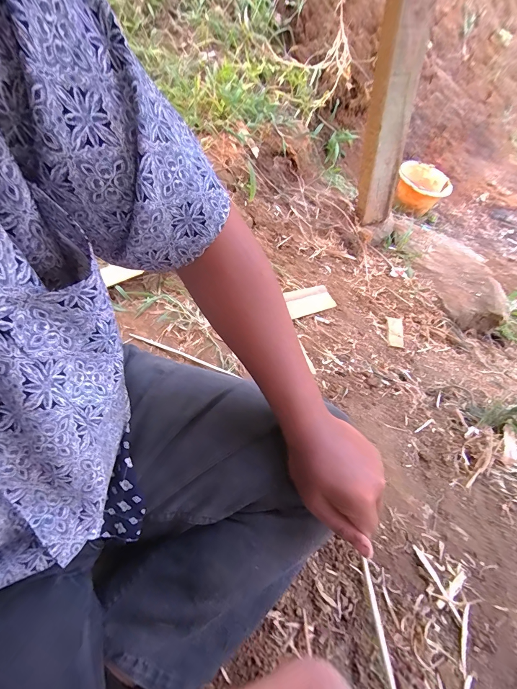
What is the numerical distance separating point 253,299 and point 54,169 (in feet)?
0.533

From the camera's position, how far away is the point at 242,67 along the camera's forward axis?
1135 millimetres

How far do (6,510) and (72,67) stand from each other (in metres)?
0.296

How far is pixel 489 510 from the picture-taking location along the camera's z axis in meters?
0.539

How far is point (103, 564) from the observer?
0.371 meters

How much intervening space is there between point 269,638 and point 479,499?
0.417 meters

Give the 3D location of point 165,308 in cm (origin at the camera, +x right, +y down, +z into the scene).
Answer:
(-19.1, -7.4, 65.1)

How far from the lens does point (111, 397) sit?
0.822 ft

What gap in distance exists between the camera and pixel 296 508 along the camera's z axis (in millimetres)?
334

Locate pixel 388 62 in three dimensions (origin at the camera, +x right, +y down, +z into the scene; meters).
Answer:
(0.288, -0.626, 0.705)

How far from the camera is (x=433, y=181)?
5.743 ft

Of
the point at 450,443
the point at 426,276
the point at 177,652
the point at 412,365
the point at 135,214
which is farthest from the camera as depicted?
the point at 426,276

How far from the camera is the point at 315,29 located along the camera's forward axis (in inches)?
56.68

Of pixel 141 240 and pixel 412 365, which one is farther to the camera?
pixel 412 365

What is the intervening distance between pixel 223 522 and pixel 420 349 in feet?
2.093

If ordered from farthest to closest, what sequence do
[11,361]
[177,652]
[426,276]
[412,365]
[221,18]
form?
1. [221,18]
2. [426,276]
3. [412,365]
4. [177,652]
5. [11,361]

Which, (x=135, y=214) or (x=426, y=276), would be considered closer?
(x=135, y=214)

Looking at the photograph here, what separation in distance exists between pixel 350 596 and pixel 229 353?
40.4 centimetres

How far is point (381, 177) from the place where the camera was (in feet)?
2.965

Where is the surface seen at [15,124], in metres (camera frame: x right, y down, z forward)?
(-0.131, -0.119, 0.171)

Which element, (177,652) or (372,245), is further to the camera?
(372,245)

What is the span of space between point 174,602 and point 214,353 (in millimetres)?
375

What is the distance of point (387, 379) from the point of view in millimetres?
667
